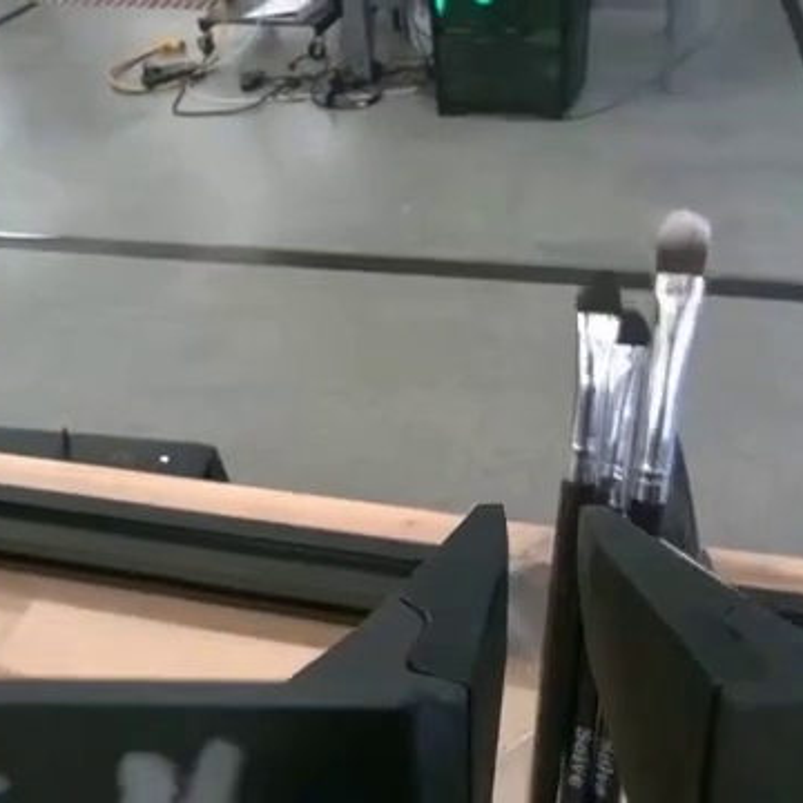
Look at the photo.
vertical offset of the slim dark brushes at 625,366 from the tool axis in the tool frame? Looks like 16 mm up.
Say whether the arm needs to shift left or right to align with the slim dark brushes at 625,366. Right for the slim dark brushes at 625,366.
